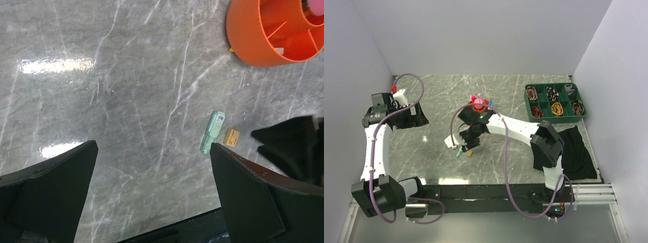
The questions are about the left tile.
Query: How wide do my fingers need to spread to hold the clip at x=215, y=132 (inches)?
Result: Probably around 1.0 in.
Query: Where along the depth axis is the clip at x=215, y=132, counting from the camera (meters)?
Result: The depth is 0.371 m.
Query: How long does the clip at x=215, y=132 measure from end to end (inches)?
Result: Around 3.4 in long.
